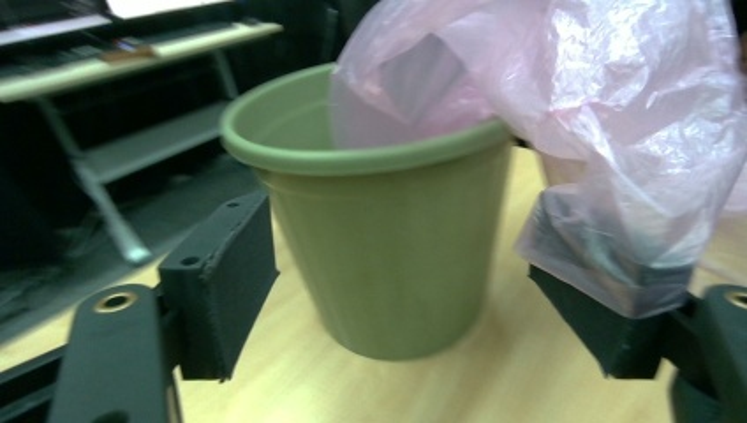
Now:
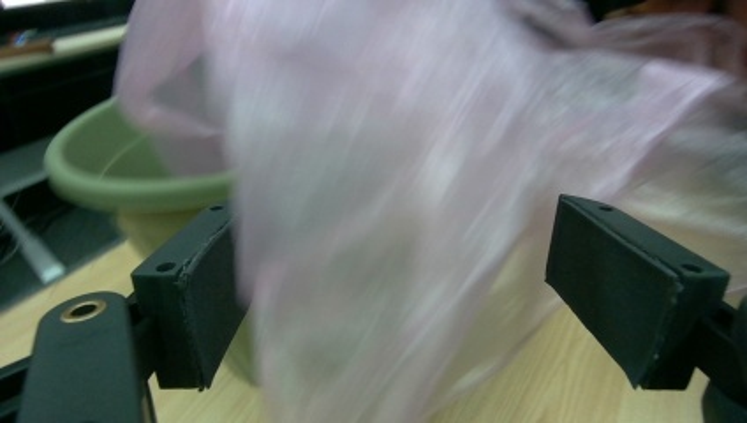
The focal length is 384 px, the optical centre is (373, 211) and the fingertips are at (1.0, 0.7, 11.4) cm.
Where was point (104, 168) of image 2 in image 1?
[261, 138]
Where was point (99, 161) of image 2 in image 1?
[257, 131]
